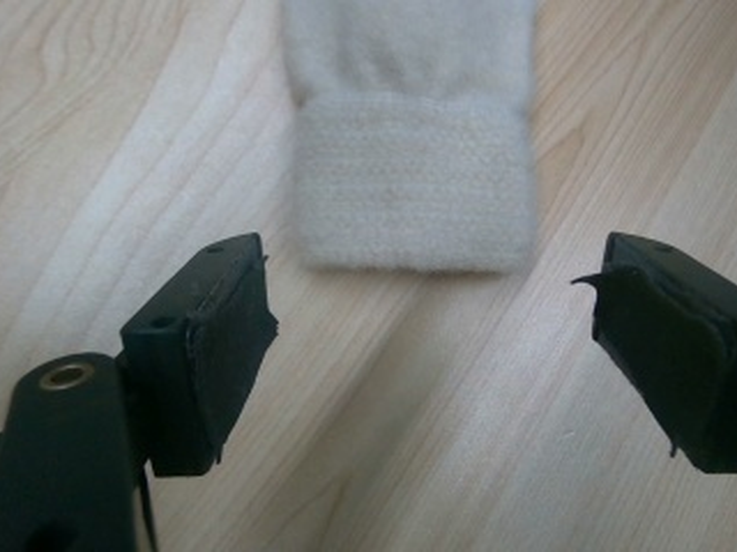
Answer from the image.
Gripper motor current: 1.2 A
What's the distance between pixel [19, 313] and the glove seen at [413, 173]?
4.8 in

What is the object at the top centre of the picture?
It is a pale knitted item with a cuff, perhaps a glove or a sock.

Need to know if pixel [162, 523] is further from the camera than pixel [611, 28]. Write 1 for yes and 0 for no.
0

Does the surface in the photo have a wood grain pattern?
Yes, the surface has a visible wood grain pattern.

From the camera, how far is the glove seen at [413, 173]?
5.9 in

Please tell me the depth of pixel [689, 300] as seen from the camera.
3.0 in

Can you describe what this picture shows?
A pale knitted item with a ribbed or folded cuff lies on a light wood-grain surface, with the dark jaws of a gripper on either side of the view.

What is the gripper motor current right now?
The gripper motor current is 1.2 A.

